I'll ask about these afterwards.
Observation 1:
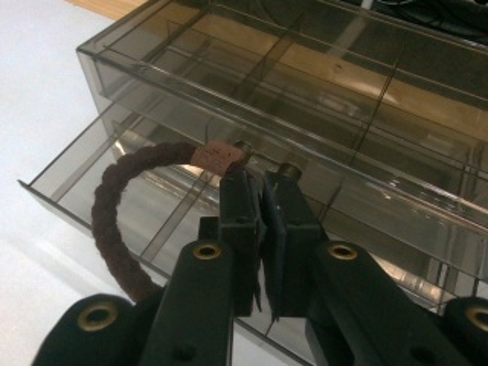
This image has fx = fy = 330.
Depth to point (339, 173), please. ~14.7 cm
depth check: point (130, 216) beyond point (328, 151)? Yep
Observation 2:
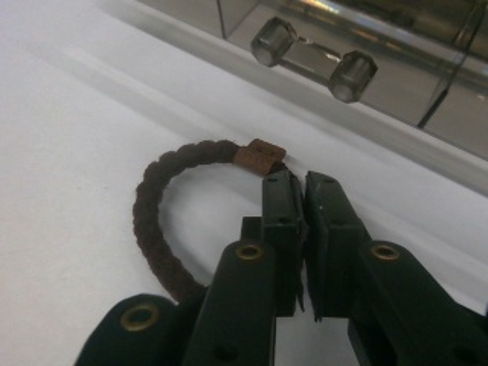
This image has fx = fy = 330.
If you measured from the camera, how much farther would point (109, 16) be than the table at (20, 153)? ~3.5 cm
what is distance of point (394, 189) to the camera ~12.5 cm
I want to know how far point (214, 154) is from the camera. ~10.3 cm
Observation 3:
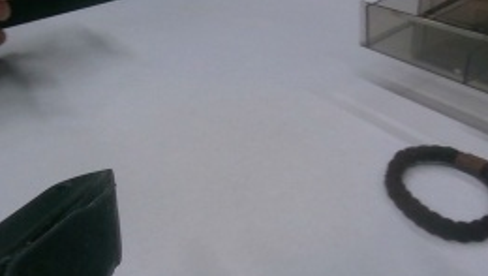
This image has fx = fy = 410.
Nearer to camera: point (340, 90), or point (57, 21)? Point (340, 90)
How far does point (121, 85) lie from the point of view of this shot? ~35.1 cm
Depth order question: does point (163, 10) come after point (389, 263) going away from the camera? Yep
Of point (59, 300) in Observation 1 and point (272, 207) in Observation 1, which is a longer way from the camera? Point (59, 300) in Observation 1
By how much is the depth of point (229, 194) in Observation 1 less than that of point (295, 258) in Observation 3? 9.1 cm
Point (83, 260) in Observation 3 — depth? ~7.7 cm
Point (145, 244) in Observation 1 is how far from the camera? ~22.3 cm
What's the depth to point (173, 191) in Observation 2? ~13.0 cm
